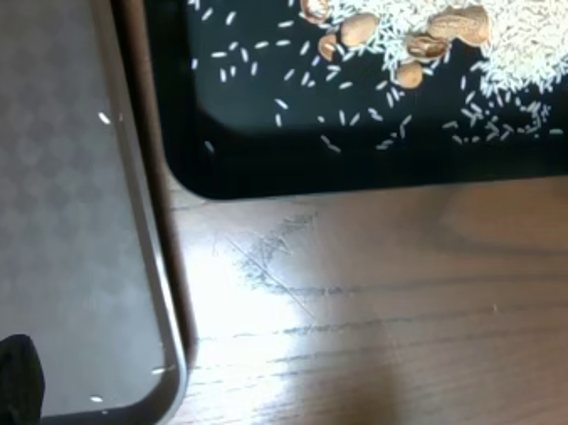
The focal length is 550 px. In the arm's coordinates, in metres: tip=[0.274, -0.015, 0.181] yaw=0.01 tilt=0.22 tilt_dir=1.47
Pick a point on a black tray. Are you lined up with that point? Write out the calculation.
Black tray: at (239, 157)
Where the gripper would land: (292, 179)
Gap right in the image ≈ -0.027 m
Gap up in the image ≈ 0.007 m
Image right, in the arm's axes = (cos(yaw), sin(yaw)) = (cos(0.01), sin(0.01)) = (1.000, 0.010)
Image up, in the arm's axes = (-sin(yaw), cos(yaw)) = (-0.010, 1.000)
Move = gap right * image right + gap up * image up = -0.027 * (1.000, 0.010) + 0.007 * (-0.010, 1.000) = (-0.027, 0.007) m
Goal = tip + move = (0.274, -0.015) + (-0.027, 0.007) = (0.247, -0.008) m
Length of the move = sqrt((-0.027)^2 + 0.007^2) = 0.028 m
Lined up (within 0.02 m)? 0.028 >= 0.02, so no
